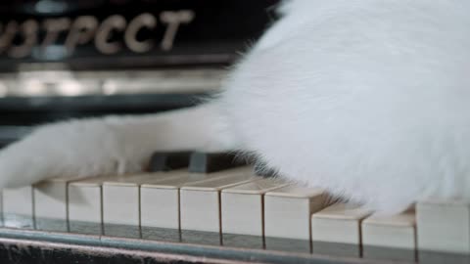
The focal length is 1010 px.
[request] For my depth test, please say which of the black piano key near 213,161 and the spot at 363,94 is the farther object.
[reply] the black piano key near 213,161
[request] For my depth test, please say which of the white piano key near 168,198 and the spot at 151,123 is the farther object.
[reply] the spot at 151,123
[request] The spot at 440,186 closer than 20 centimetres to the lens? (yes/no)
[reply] no
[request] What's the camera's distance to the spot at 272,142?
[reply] 55.5 centimetres
